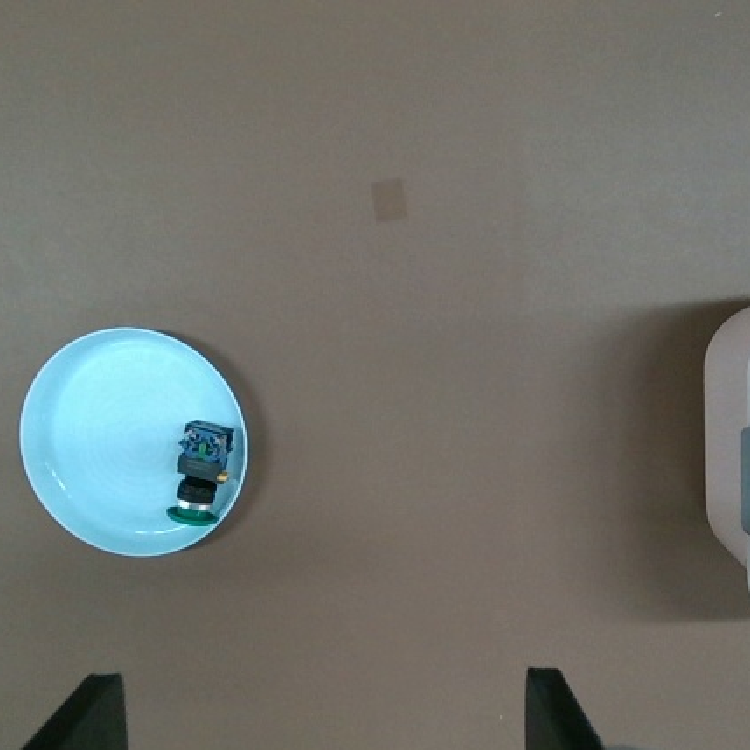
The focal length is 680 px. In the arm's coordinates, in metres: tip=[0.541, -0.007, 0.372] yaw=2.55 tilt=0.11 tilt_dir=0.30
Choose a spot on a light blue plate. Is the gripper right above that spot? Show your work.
Light blue plate: at (112, 401)
Spot straight below the gripper: (392, 422)
Error right in the picture ≈ -0.227 m
Error up in the picture ≈ 0.021 m
Picture right, in the arm's axes = (cos(yaw), sin(yaw)) = (cos(2.55), sin(2.55)) = (-0.830, 0.558)
Picture up, in the arm's axes = (-sin(yaw), cos(yaw)) = (-0.558, -0.830)
Move = error right · picture right + error up · picture up = -0.227 · (-0.830, 0.558) + 0.021 · (-0.558, -0.830) = (0.177, -0.144) m
New position = tip + move = (0.541, -0.007) + (0.177, -0.144) = (0.718, -0.151) m
Length of the move = √(0.177² + (-0.144)²) = 0.228 m
Lined up (within 0.02 m)? 0.228 ≥ 0.02, so no
